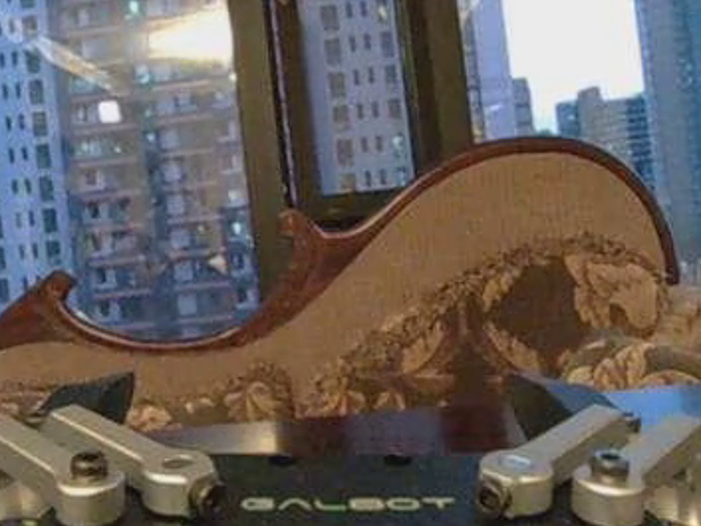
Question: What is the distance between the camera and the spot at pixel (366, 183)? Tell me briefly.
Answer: 2.40 m from the camera.

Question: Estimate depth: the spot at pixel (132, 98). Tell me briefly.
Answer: The depth is 2.44 m.

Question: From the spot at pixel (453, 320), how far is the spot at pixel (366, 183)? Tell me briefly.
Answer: The distance is about 1.05 m.

